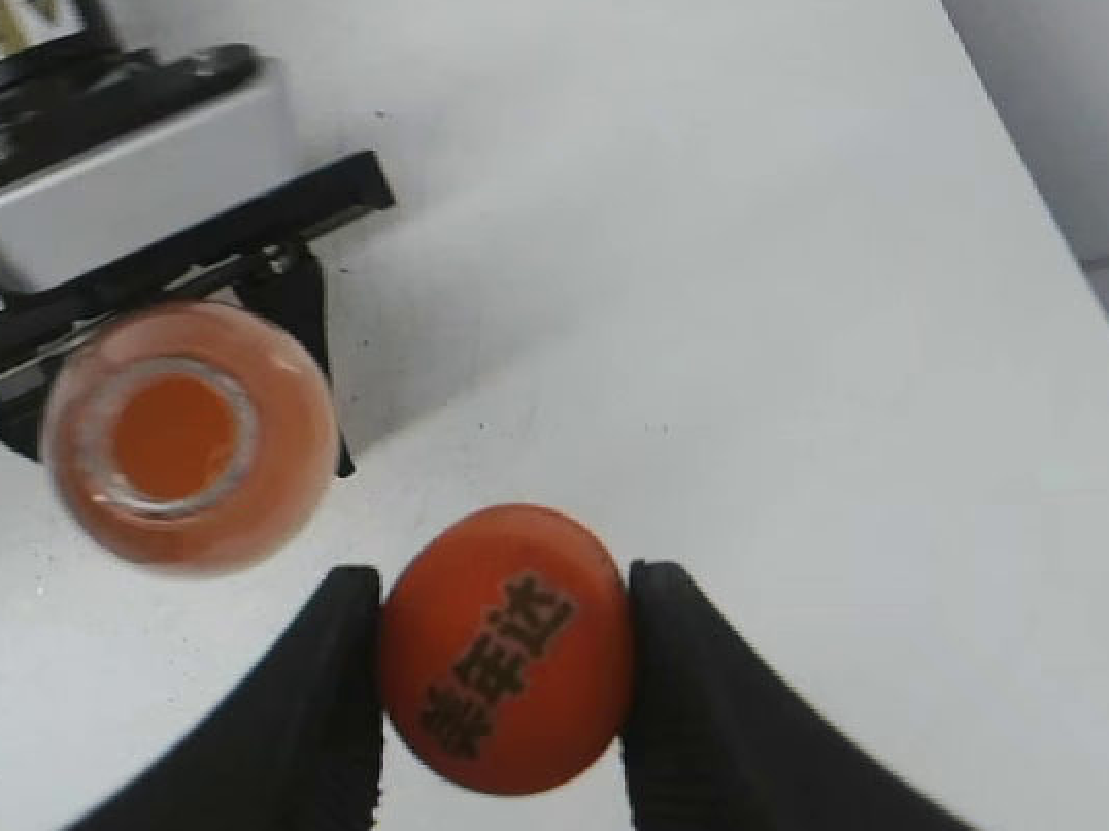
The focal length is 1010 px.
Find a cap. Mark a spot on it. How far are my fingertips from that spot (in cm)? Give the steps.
Where the fingertips would meet: at (508, 646), depth ~ 12.1 cm
Cap: at (506, 646), depth ~ 10.6 cm
Forward = object depth - fingertip depth = 10.6 - 12.1 = -1.5 cm
Right of the fingertips ~ 0.0 cm
Down from the fingertips ~ -0.3 cm
Total distance = sqrt(forward**2 + right**2 + down**2) = sqrt((-1.5)**2 + 0.0**2 + (-0.3)**2) = 1.5 cm
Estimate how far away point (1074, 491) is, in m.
0.461
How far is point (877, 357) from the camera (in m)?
0.445
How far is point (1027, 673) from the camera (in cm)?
45.2
